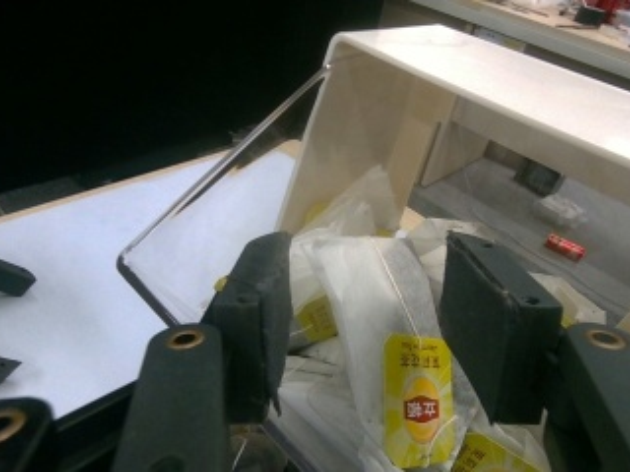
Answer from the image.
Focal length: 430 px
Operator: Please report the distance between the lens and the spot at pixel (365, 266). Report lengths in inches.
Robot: 4.6 in
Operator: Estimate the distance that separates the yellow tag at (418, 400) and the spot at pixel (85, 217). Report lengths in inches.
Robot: 16.1 in
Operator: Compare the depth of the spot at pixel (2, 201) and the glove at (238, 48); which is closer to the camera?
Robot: I can't tell, because I don't see any glove.
